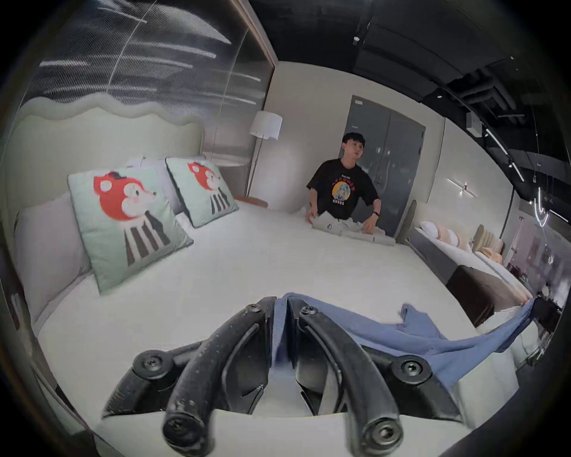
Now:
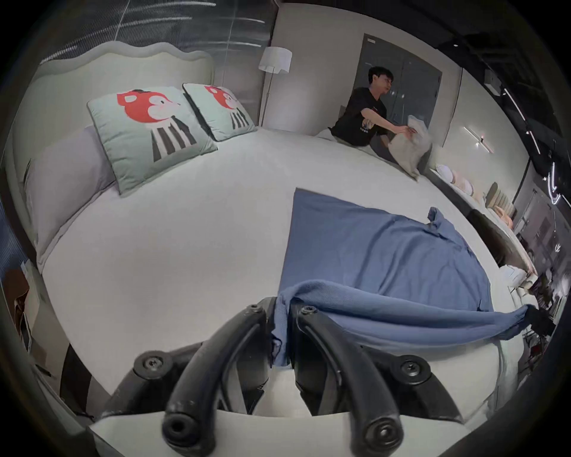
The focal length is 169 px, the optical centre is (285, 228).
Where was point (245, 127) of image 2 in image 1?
[225, 209]
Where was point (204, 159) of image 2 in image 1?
[178, 256]
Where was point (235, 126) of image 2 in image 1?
[214, 210]
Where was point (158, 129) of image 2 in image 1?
[131, 229]
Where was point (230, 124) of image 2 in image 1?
[210, 209]
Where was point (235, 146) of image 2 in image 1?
[211, 237]
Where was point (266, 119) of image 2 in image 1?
[254, 185]
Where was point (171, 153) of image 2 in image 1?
[144, 256]
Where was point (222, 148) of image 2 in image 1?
[198, 240]
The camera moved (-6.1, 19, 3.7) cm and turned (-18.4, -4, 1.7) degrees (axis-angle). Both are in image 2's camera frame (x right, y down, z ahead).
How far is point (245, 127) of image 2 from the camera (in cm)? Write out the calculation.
Same point in image 1: (225, 209)
Lens distortion: too large to triangulate
Estimated depth ≈ 85.7 cm
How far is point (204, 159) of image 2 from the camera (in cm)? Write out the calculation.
Same point in image 1: (178, 256)
Lens distortion: too large to triangulate
Estimated depth ≈ 51.4 cm
